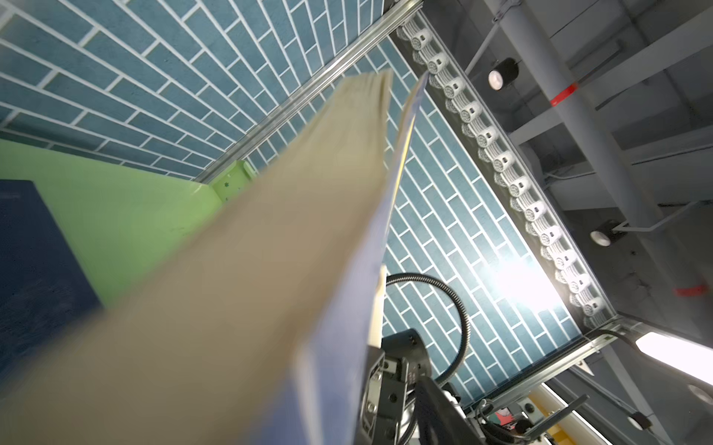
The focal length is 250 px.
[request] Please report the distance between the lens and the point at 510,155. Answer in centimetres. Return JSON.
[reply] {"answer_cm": 69.6}
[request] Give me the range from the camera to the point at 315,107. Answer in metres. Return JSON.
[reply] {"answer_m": 0.733}
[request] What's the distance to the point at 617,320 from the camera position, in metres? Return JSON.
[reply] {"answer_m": 0.706}
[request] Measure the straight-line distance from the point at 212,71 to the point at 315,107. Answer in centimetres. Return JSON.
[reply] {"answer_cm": 30.1}
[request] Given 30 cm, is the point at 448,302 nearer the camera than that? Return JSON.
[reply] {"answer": false}
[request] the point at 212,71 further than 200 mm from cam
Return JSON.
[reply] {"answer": true}
